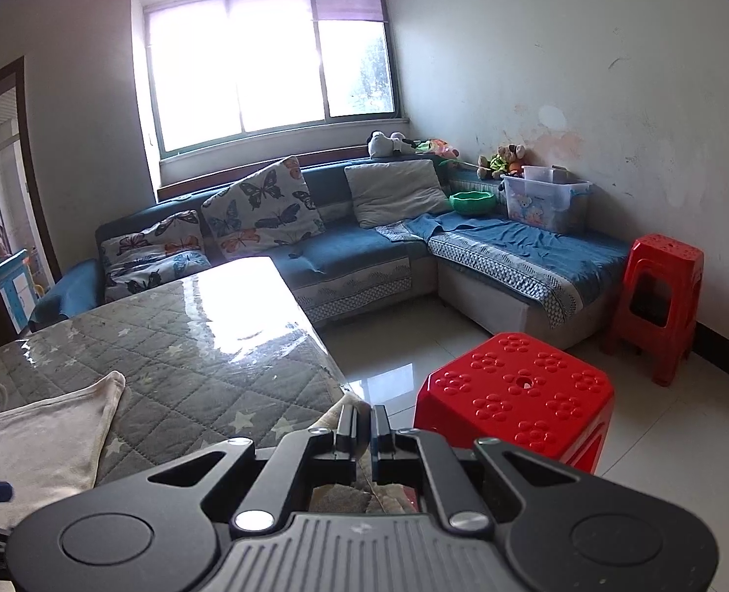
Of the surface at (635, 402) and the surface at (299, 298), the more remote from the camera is the surface at (299, 298).
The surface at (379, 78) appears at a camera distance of 2821mm.
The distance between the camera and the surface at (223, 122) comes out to 2514mm.
